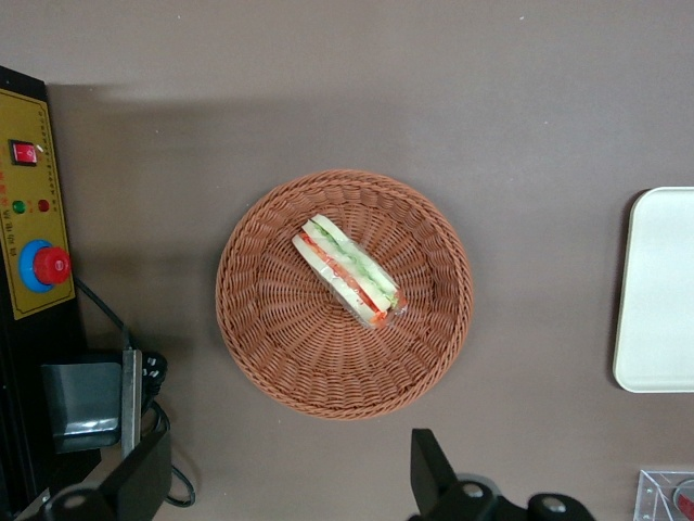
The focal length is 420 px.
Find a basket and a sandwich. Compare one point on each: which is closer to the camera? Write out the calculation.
Basket: pixel (290, 335), depth ≈ 52.2 cm
Sandwich: pixel (370, 293), depth ≈ 40.9 cm
Depths: 40.9 < 52.2
Closer: sandwich
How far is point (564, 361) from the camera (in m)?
0.546
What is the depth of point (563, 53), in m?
0.486
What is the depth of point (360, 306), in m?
0.407
